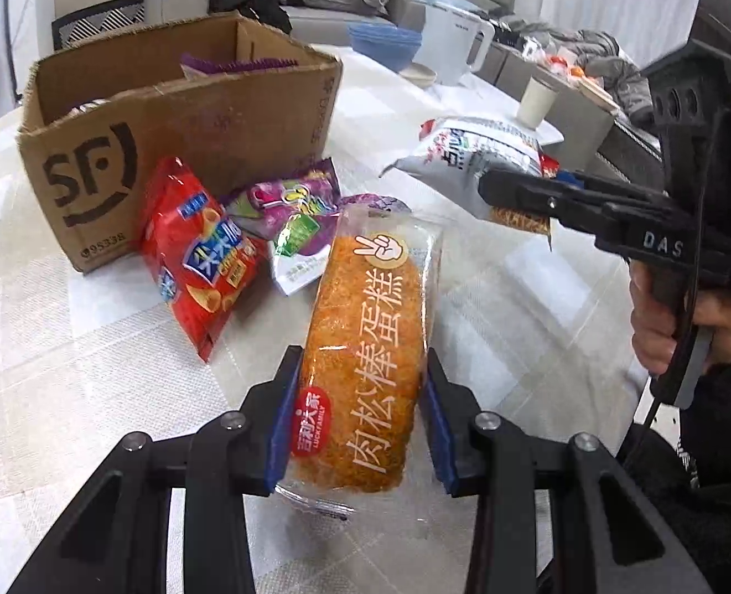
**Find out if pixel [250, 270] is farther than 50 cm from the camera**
no

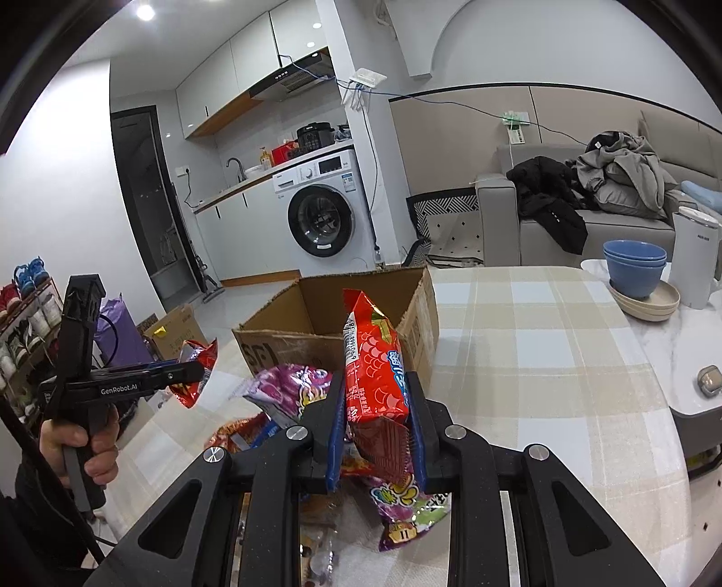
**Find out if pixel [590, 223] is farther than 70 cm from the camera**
yes

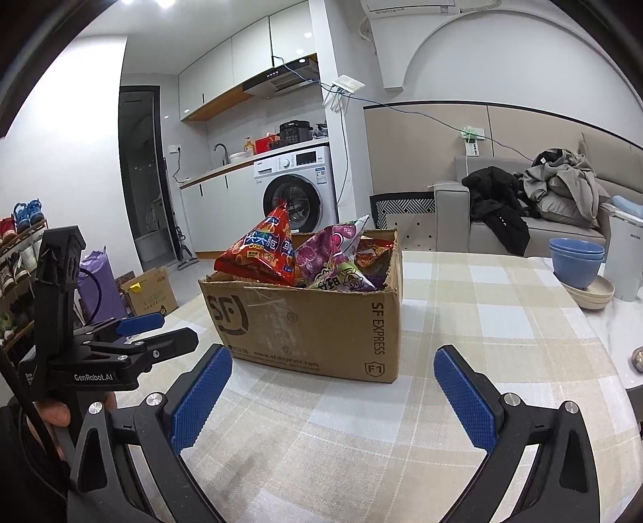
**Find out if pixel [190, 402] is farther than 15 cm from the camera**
no

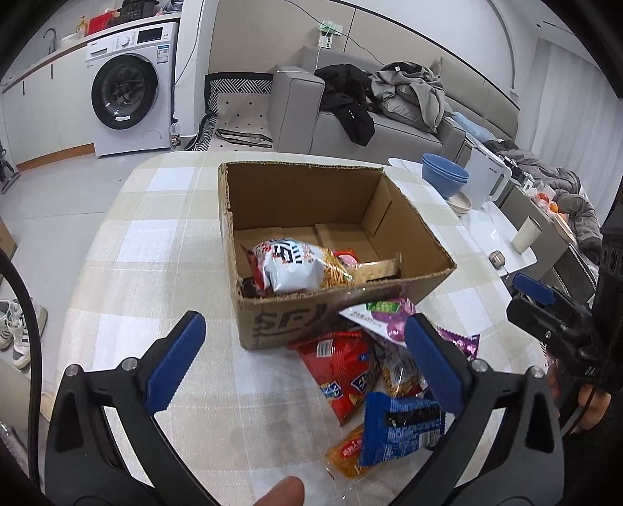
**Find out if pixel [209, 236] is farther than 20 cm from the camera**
yes

